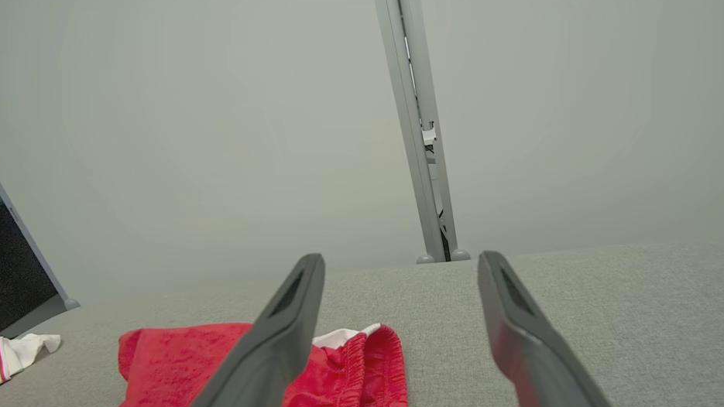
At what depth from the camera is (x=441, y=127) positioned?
2.212 ft

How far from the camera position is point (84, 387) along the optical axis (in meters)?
0.395

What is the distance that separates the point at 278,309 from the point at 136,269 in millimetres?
1004

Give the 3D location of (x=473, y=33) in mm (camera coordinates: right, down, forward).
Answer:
(181, -276, 603)

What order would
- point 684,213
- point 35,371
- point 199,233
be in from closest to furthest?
point 35,371 < point 684,213 < point 199,233

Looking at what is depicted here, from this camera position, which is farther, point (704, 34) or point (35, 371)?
point (704, 34)

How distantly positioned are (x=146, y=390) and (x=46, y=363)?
1.064 feet

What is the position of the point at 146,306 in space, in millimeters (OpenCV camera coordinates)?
(-300, 145, 561)

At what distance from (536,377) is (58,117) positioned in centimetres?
102.7

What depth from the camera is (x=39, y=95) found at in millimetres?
815

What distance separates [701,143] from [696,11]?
20.9 centimetres

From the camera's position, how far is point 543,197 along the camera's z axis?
677 mm

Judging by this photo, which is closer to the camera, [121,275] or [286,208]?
[286,208]

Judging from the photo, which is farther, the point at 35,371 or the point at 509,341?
the point at 35,371

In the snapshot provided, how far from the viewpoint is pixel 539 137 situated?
63.9 cm

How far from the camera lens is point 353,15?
0.633m

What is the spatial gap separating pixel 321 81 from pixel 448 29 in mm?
235

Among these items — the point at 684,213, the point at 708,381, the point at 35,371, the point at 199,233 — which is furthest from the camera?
the point at 199,233

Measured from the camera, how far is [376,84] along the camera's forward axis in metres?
0.667

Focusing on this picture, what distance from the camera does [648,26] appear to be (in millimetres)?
537

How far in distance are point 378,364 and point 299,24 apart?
1.877ft

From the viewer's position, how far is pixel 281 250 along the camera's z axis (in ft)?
2.746

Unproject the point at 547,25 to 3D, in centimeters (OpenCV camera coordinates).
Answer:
(29.2, -28.1, 57.2)
